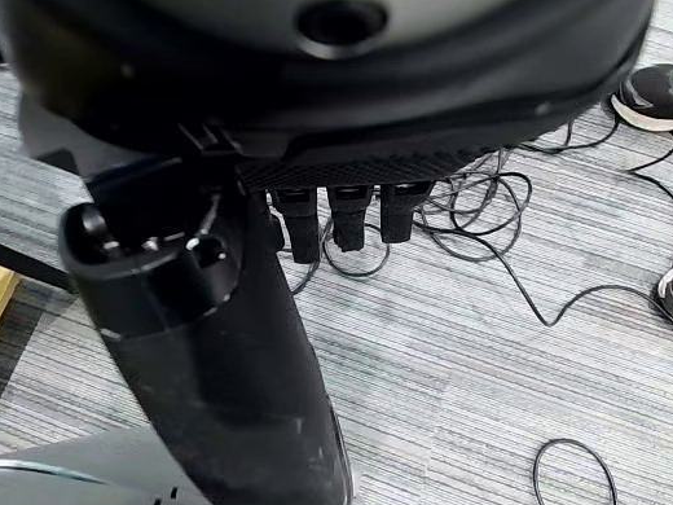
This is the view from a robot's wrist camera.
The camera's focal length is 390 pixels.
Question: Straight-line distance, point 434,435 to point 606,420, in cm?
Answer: Around 22.7 centimetres.

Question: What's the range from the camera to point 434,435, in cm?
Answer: Around 51.9 centimetres.

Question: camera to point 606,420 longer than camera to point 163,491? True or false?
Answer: True.

